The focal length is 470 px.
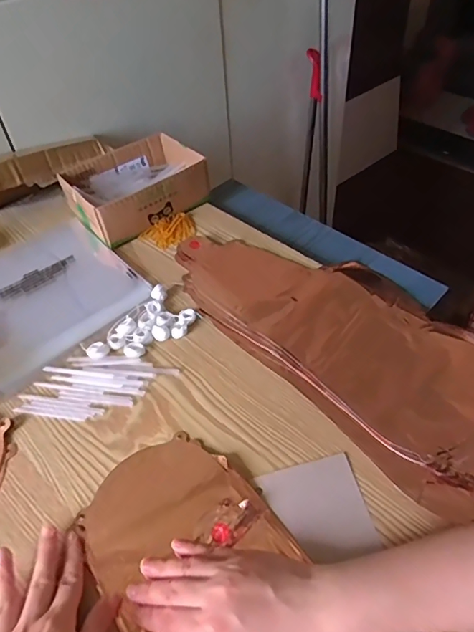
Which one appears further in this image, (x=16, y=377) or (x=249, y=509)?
(x=16, y=377)

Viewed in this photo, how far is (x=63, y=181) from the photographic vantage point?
2.233 ft

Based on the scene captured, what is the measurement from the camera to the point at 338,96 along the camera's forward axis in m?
1.483

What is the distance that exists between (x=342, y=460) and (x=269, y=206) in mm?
408

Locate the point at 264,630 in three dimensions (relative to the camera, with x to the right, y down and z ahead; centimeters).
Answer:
(1.9, 21.2, 34.0)

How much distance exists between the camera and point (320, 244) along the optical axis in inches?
26.62

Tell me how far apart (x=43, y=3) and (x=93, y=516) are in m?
0.692

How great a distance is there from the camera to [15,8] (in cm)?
65.8

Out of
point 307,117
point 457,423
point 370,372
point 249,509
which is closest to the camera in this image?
point 249,509

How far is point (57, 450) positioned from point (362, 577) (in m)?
0.299

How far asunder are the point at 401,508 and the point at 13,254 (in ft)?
1.889

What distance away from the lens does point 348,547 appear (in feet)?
1.337

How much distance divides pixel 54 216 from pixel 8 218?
71 millimetres

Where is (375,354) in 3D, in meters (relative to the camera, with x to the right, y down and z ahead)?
(0.155, 0.041, 0.531)

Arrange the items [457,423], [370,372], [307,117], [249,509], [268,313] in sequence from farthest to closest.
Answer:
[307,117]
[268,313]
[370,372]
[457,423]
[249,509]

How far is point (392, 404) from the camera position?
0.488m

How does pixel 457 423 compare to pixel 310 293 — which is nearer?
pixel 457 423

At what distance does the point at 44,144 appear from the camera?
788 mm

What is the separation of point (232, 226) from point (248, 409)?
11.75 inches

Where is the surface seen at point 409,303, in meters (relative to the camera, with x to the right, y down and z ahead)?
(0.219, -0.017, 0.598)

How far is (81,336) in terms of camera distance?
1.867 ft

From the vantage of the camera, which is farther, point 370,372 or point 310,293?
point 310,293

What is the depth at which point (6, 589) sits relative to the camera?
0.383 m
